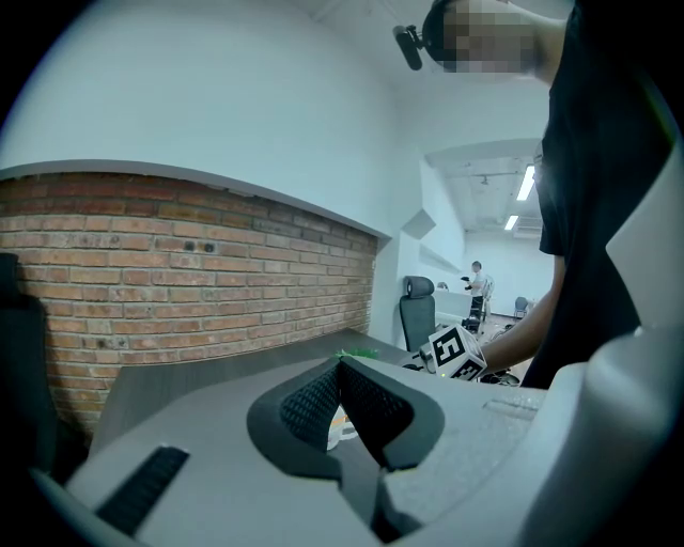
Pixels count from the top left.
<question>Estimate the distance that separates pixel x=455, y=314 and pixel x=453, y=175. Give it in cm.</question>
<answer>Looks like 252.7 centimetres.</answer>
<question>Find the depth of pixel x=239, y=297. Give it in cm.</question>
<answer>Looks like 59.0 centimetres.</answer>
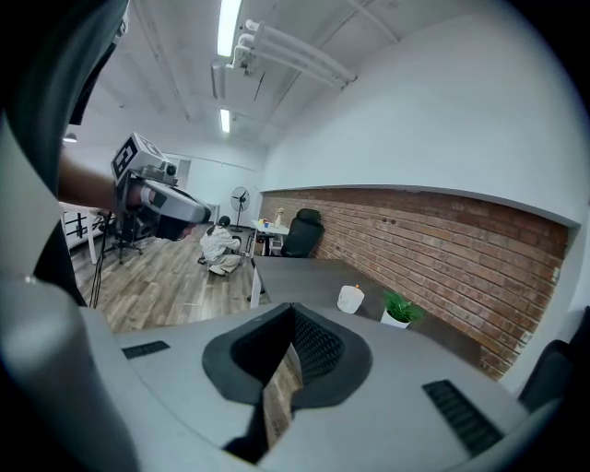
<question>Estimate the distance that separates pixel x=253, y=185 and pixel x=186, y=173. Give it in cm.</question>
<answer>Looks like 256.8 centimetres.</answer>
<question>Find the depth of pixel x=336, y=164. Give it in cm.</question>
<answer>Looks like 123.7 centimetres.</answer>
